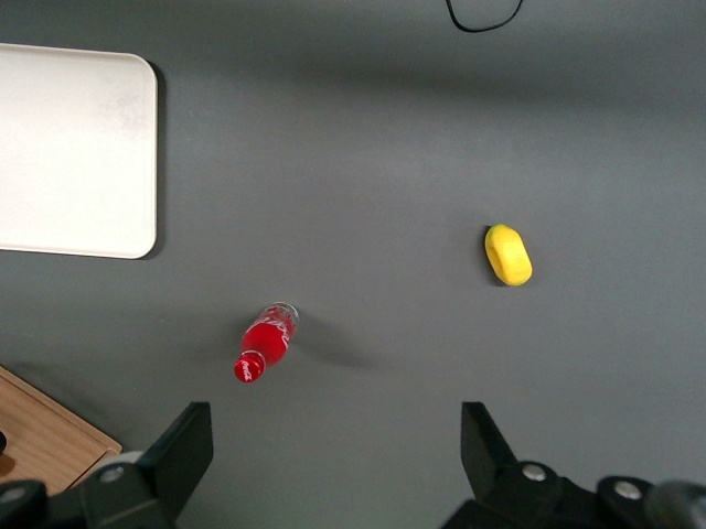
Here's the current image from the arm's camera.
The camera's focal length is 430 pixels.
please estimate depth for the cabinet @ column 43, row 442 around 555 mm
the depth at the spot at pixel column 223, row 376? around 623 mm
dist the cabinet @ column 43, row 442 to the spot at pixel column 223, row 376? around 238 mm
